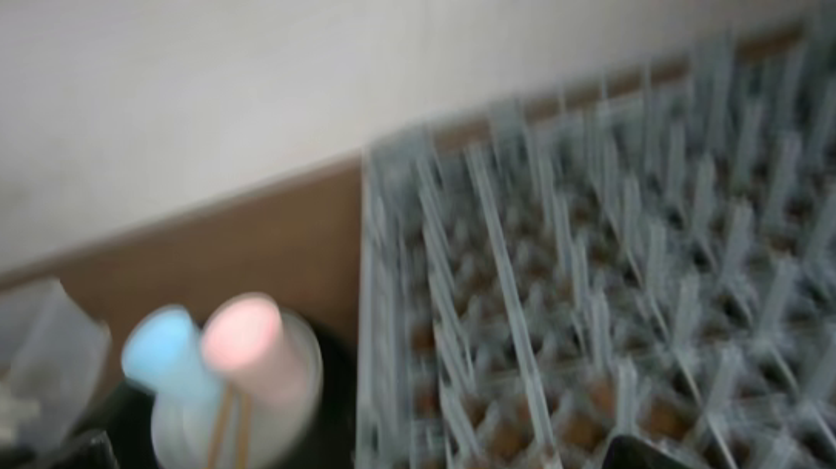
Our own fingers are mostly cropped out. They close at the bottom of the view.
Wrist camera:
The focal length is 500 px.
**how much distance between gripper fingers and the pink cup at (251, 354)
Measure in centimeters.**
33.4 cm

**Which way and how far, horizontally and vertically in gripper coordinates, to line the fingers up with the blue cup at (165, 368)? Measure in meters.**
Left by 0.168 m, then down by 0.189 m

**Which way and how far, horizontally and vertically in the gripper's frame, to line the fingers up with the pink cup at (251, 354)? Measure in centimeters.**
Left by 8.5 cm, then down by 16.2 cm

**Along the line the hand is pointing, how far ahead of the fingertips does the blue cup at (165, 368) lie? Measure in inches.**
11.7 in

